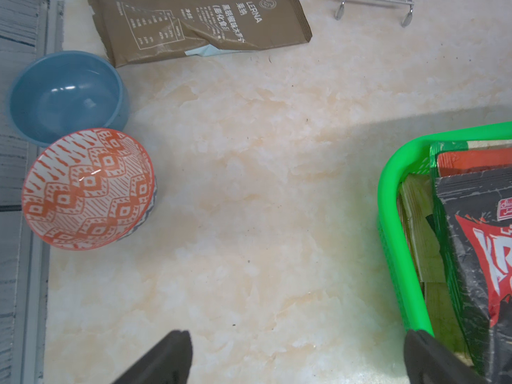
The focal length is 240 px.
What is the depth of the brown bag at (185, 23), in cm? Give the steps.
Physical size: about 28.1 cm
Opposite edges: (94, 23), (307, 23)
Size in the image = 307 - 94 = 213 px
Depth = focal length * physical size / size in the image = 240 * 28.1 / 213 = 31.7 cm
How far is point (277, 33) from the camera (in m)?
0.341
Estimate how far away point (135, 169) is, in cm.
26.5
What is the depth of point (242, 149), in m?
0.303
